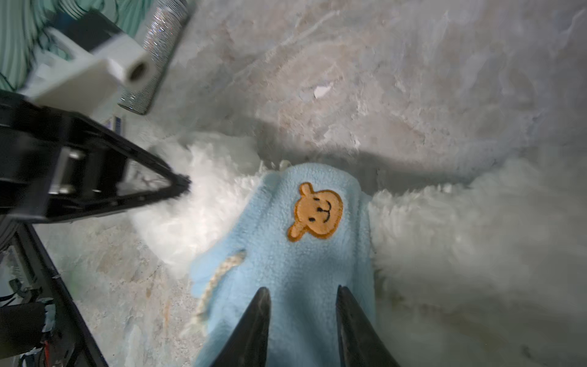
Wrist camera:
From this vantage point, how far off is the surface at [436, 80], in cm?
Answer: 19.5
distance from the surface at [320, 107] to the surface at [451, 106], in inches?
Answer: 4.9
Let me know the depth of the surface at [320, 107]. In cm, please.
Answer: 23.7
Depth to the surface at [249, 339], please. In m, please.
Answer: 0.064
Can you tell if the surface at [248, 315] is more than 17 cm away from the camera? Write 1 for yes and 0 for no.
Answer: 0
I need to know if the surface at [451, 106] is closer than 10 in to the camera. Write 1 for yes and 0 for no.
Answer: 1
